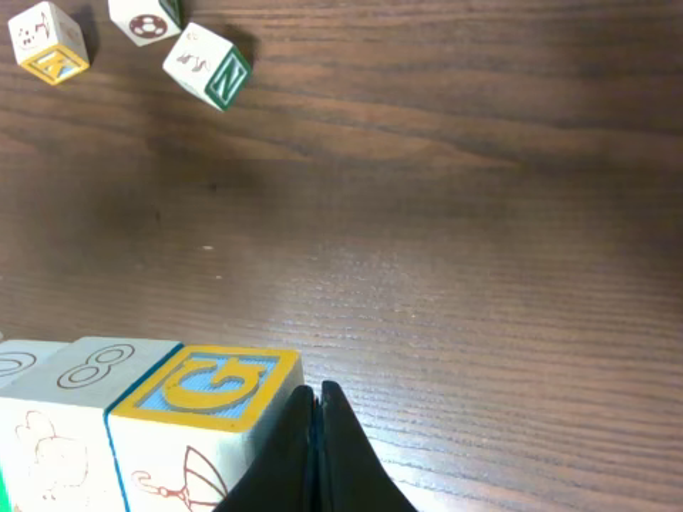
Input: Can you tell how far the spot at pixel (298, 63) is from the camera, in millimeters? No need to be exact.
Output: Roughly 259mm.
Input: What is the distance between the camera and the spot at pixel (653, 347), in millimeters? No need to be exact.
Output: Somewhere near 218mm.
Input: Tell me the distance from the viewpoint to the spot at pixel (286, 458). I need it in millimeters. No need to be exact.
Output: Looks like 64mm.
Input: What is the Euclidean distance between the spot at pixel (71, 174) and the spot at pixel (653, 347), in millimeters? No need to be exact.
Output: It comes to 327mm.
Input: Distance of the spot at pixel (185, 120) from camera < 200mm? Write 1 for yes and 0 for no.
Output: 0
